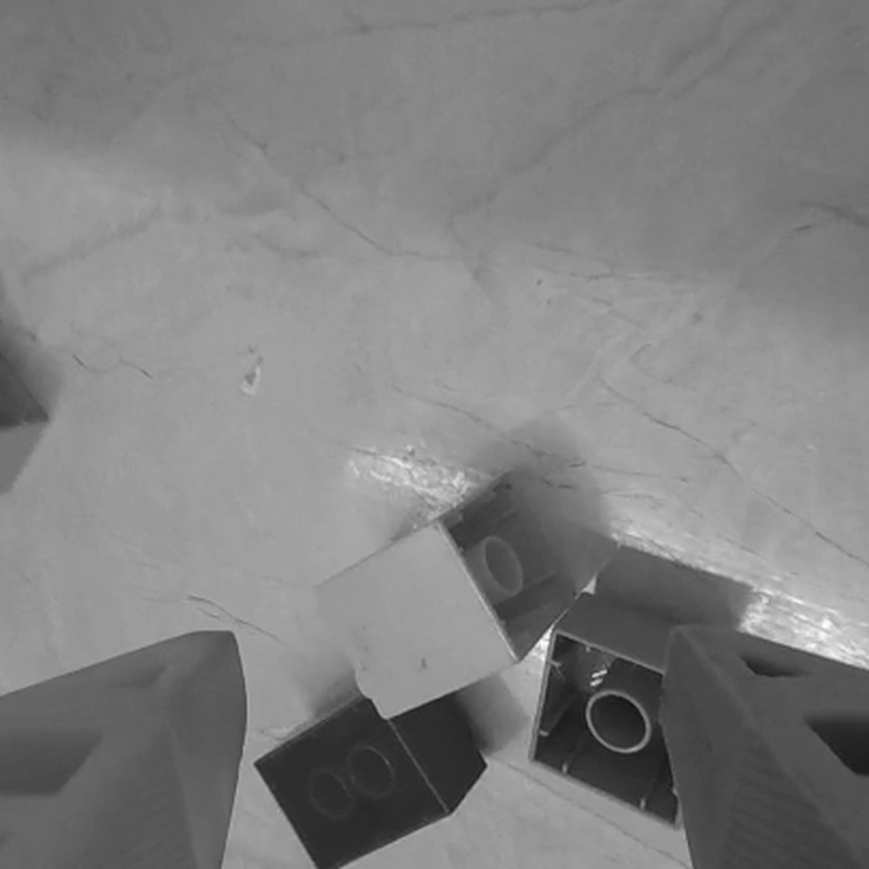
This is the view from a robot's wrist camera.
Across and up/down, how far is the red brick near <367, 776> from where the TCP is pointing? left 1.8 centimetres; down 10.1 centimetres
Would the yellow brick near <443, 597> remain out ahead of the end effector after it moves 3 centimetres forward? yes
